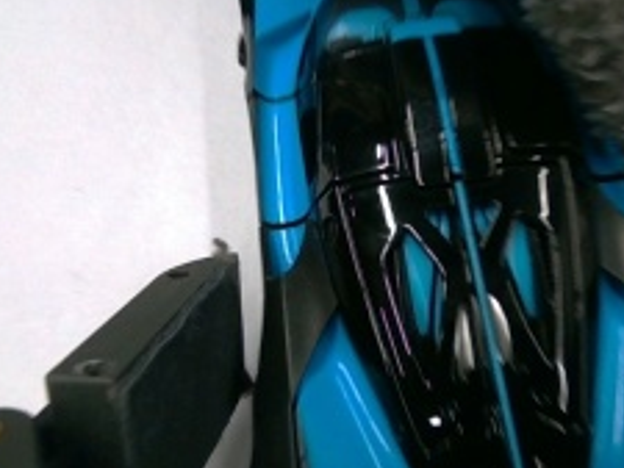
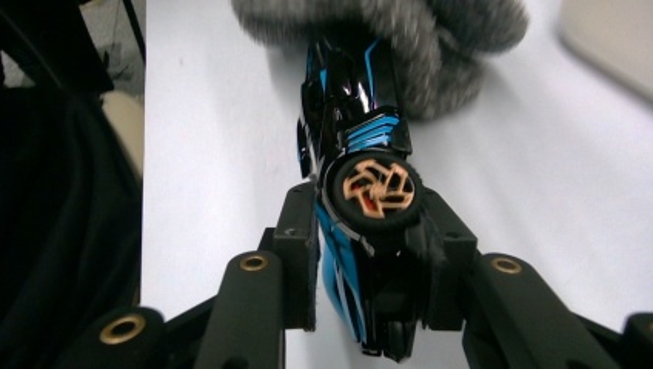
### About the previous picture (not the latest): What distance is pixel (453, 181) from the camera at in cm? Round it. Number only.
8

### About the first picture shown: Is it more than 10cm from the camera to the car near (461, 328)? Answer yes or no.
No.

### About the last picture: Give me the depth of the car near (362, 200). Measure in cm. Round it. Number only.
8

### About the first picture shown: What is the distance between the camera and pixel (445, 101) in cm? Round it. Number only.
8

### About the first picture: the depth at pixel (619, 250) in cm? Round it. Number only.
7

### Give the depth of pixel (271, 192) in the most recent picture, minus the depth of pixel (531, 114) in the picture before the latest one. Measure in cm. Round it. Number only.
8

